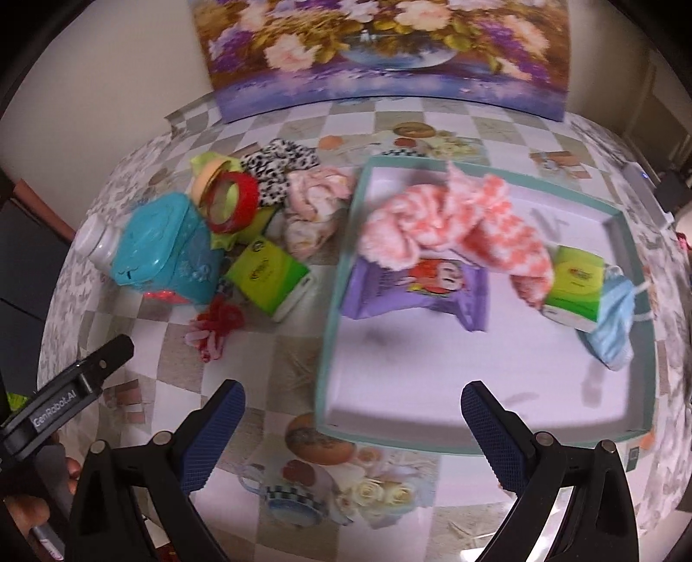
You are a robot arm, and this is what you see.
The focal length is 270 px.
(1) Point <349, 298> is how far from the camera? Round it.
Solution: Approximately 7 inches.
(2) Point <360, 272> is how far from the camera? Round it.
Solution: Approximately 7 inches.
(3) Point <314, 530> is how far from the camera? Round it.
Solution: Approximately 6 inches.
(4) Point <324, 497> is how far from the camera? Round it.
Solution: Approximately 6 inches.
(5) Point <368, 476> is how far from the camera? Round it.
Solution: Approximately 6 inches.
(6) Point <191, 196> is how far from the camera? Round it.
Solution: Approximately 7 inches.
